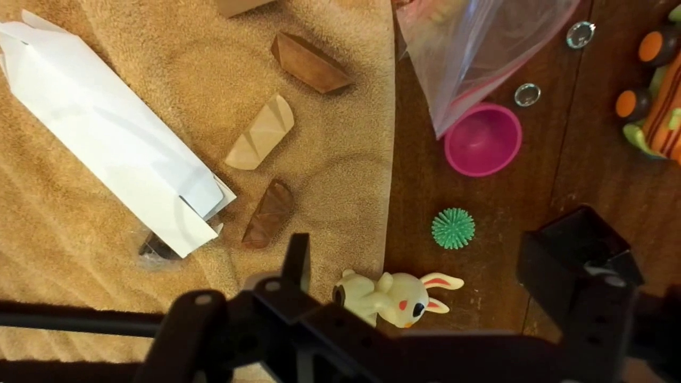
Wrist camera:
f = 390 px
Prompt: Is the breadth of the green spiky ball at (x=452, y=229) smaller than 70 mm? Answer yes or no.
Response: yes

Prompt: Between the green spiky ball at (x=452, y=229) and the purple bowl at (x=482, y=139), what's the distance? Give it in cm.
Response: Around 8.3 cm.

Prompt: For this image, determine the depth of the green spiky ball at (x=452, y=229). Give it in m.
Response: 0.355 m.

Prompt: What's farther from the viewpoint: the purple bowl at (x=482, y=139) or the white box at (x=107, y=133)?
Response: The purple bowl is more distant.

